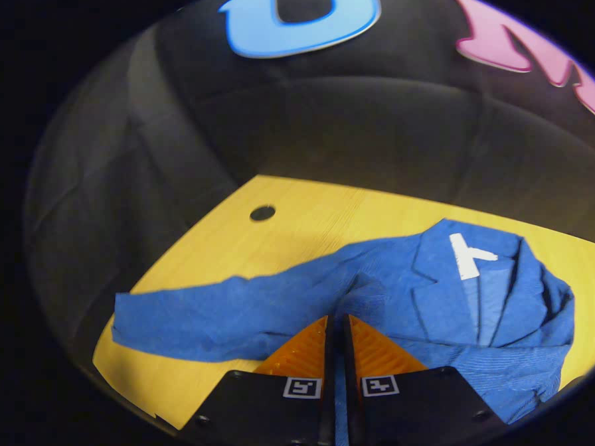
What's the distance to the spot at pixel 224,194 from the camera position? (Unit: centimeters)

64.4

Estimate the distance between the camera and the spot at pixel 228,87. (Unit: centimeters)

36.1

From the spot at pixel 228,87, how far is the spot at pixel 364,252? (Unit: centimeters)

46.7

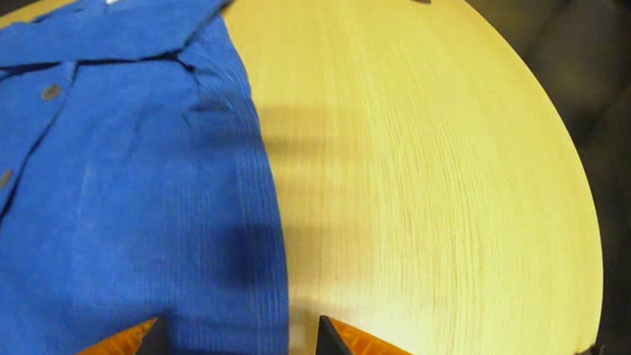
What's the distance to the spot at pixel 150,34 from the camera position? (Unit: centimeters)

25.4

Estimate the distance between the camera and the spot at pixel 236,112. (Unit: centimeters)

22.2

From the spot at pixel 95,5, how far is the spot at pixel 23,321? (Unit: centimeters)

51.4

